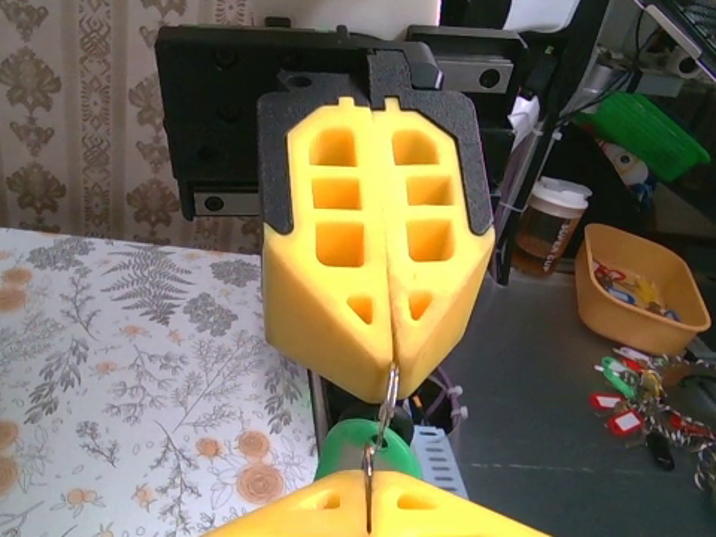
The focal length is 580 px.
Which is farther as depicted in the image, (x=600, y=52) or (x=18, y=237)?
(x=600, y=52)

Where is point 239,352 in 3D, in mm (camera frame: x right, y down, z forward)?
(-123, 87, 599)

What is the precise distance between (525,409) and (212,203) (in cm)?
52.8

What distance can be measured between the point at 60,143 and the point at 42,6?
0.154m

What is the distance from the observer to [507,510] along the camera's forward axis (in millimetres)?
509

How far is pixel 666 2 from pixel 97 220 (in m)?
0.728

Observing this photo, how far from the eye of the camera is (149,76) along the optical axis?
2.213 ft

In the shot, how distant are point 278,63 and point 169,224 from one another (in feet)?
2.216

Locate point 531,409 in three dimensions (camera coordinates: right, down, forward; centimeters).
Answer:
(18.9, 15.4, 62.8)

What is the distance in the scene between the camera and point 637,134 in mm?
1337

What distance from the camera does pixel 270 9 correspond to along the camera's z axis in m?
0.163

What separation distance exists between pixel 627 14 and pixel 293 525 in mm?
837

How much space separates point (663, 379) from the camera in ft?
2.284

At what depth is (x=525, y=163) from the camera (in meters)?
0.782

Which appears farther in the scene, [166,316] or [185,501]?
[166,316]

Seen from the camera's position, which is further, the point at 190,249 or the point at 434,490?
the point at 190,249

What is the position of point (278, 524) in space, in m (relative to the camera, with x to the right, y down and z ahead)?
(-0.010, 0.033, 0.073)

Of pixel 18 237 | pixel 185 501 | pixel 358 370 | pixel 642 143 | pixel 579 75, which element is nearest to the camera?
pixel 358 370

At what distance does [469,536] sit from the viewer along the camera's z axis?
0.231 feet

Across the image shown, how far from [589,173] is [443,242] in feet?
4.070

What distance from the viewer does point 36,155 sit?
2.314ft

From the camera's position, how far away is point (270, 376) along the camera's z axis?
0.581 m

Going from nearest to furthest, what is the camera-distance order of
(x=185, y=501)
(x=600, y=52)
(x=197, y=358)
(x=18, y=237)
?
(x=185, y=501) < (x=197, y=358) < (x=18, y=237) < (x=600, y=52)
